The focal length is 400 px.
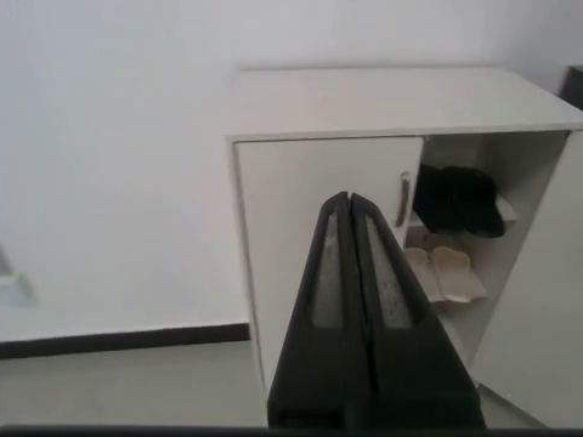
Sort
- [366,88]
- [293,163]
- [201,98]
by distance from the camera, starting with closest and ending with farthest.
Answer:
[293,163] → [366,88] → [201,98]

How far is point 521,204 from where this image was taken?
66.5 cm

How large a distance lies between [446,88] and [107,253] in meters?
0.76

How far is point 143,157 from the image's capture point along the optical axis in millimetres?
777

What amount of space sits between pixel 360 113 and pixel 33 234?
2.415 feet

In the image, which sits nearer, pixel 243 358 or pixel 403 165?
pixel 403 165

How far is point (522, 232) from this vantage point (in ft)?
2.17

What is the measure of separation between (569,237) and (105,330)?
1.04 meters

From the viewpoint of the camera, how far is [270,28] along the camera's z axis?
662 mm

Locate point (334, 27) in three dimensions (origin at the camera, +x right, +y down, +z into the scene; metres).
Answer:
(0.073, -0.319, 0.666)

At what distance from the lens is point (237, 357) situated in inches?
41.85

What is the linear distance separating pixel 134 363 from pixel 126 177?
1.745ft

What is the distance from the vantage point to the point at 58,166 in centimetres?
77.8

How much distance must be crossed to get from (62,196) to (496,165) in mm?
847

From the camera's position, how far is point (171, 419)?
957 mm

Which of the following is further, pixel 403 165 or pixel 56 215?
pixel 56 215

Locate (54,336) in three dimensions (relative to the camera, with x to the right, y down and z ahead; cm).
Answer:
(-59.9, 30.0, 104.7)

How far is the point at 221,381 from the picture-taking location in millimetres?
1020

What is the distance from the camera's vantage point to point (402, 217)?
1.769ft

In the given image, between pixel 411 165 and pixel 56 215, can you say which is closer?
pixel 411 165

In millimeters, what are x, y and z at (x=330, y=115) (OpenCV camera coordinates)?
(50, -127, 496)

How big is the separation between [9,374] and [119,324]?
0.31 meters

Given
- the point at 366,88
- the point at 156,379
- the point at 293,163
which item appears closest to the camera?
the point at 293,163
